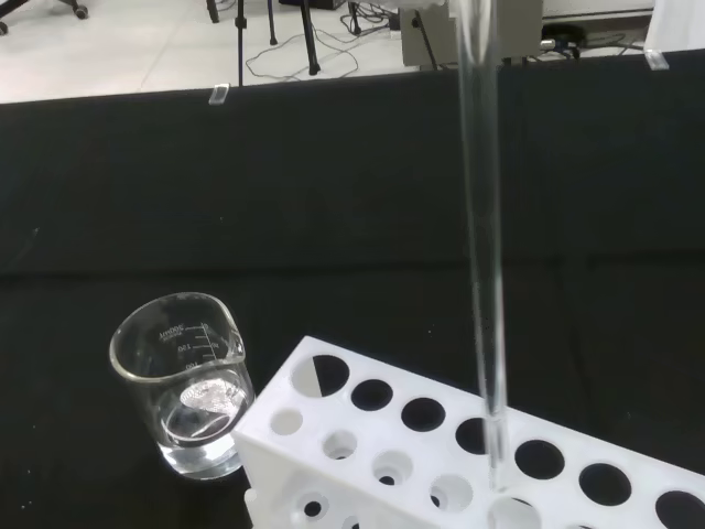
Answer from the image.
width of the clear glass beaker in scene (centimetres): 7
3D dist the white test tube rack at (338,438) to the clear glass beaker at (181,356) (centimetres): 15
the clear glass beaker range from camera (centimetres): 43
